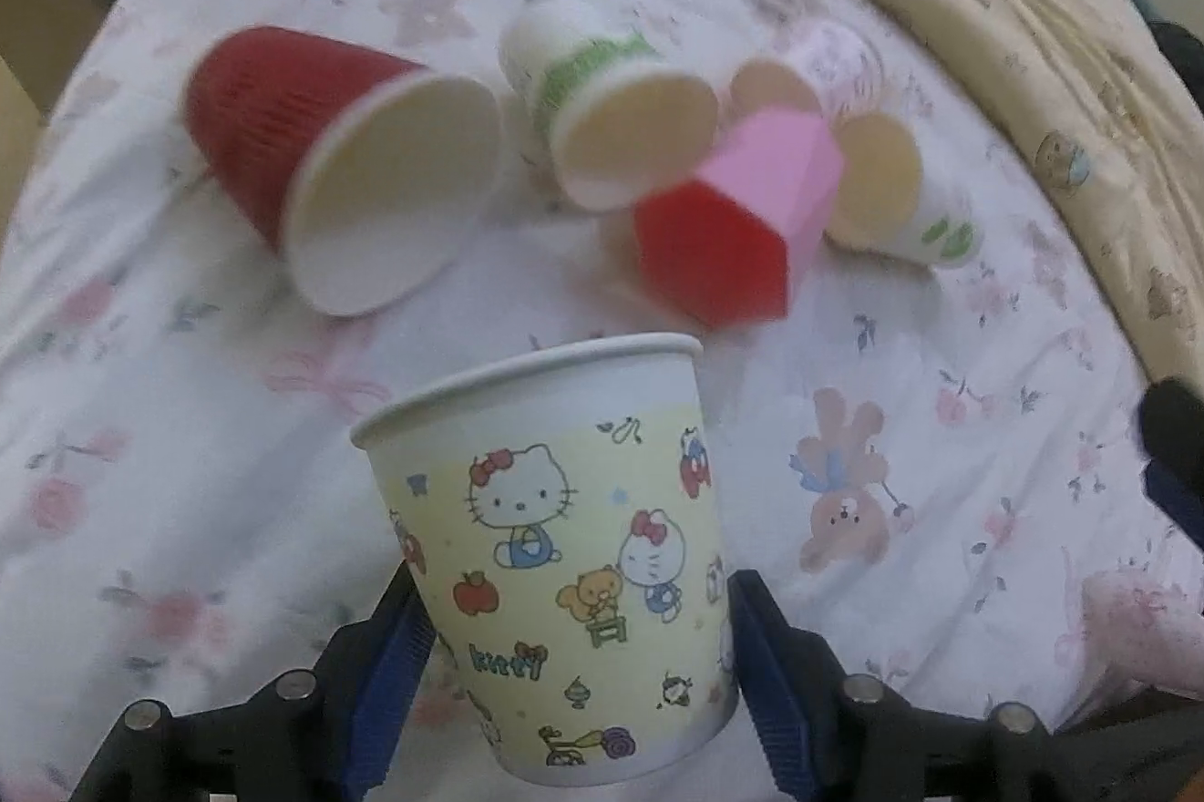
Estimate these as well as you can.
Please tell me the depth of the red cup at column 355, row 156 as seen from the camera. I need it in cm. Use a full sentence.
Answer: The distance between the lens and the red cup at column 355, row 156 is 13.3 cm.
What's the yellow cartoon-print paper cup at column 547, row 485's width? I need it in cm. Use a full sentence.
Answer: The width across the yellow cartoon-print paper cup at column 547, row 485 works out to 5.4 cm.
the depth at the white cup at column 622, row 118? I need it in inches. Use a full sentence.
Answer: The white cup at column 622, row 118 appears at a camera distance of 7.0 in.
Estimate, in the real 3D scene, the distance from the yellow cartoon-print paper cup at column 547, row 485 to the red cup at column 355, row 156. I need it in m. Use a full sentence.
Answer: The distance of the yellow cartoon-print paper cup at column 547, row 485 from the red cup at column 355, row 156 is about 0.113 m.
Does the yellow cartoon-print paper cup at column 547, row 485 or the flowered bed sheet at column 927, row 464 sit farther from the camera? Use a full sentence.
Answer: For the yellow cartoon-print paper cup at column 547, row 485 versus the flowered bed sheet at column 927, row 464, the deeper object is the flowered bed sheet.
